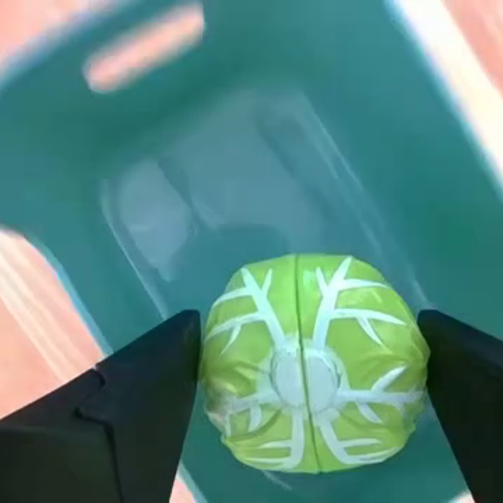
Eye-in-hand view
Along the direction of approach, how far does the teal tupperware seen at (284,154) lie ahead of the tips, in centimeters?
5.7 centimeters or so.
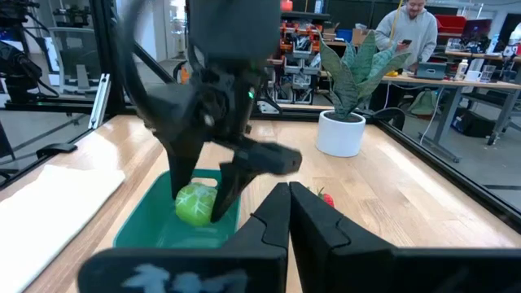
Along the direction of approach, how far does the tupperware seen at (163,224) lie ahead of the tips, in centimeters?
17.2 centimeters or so.
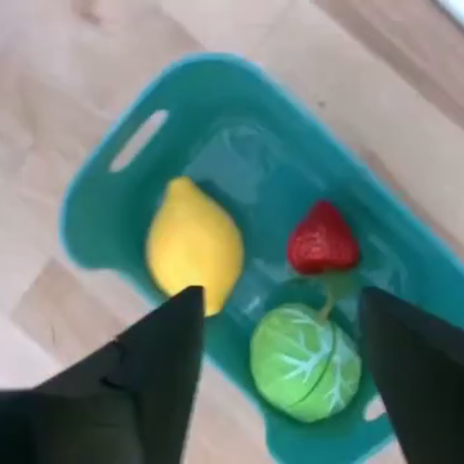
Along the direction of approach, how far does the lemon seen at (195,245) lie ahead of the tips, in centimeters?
5.8 centimeters or so.
